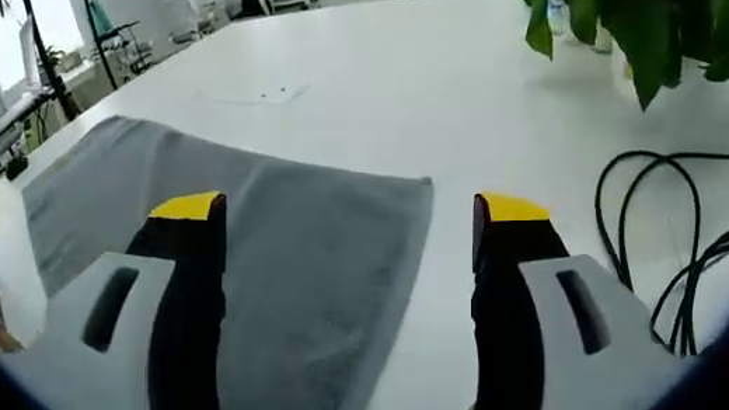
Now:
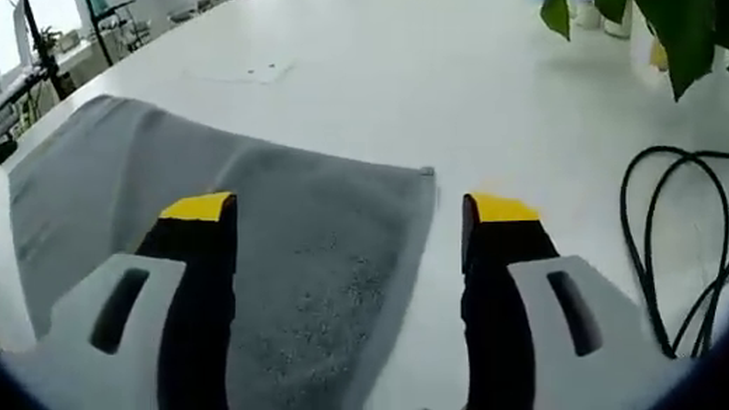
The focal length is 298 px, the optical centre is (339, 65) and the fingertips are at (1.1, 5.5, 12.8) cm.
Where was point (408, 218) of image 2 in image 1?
[409, 223]
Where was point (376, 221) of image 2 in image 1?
[381, 226]
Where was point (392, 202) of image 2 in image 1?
[395, 209]
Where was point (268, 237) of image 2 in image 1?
[287, 243]
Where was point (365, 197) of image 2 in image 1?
[371, 205]
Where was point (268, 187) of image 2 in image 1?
[286, 199]
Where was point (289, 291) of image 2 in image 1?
[306, 289]
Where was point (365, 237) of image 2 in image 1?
[371, 242]
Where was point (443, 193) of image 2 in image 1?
[439, 200]
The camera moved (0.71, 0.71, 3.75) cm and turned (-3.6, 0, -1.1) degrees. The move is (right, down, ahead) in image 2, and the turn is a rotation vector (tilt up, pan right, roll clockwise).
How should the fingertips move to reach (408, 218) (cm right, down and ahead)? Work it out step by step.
Same point in image 1: (409, 223)
Lens distortion: too large to triangulate
Estimated depth ≈ 17.5 cm
Right of the camera ≈ 4.6 cm
Down from the camera ≈ 10.1 cm
Offset = (right, down, depth) - fingertips = (4.6, 10.1, 17.5) - (1.1, 5.5, 12.8) = (3.5, 4.6, 4.7) cm
If I closed now, would that point be between the fingertips? no
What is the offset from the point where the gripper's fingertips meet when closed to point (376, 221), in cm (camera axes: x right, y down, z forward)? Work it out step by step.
Same point in image 1: (381, 226)
Lens distortion: too large to triangulate
Estimated depth ≈ 17.9 cm
Right of the camera ≈ 2.4 cm
Down from the camera ≈ 10.4 cm
Offset = (right, down, depth) - fingertips = (2.4, 10.4, 17.9) - (1.1, 5.5, 12.8) = (1.3, 4.9, 5.1) cm
If I closed now, would that point be between the fingertips? no
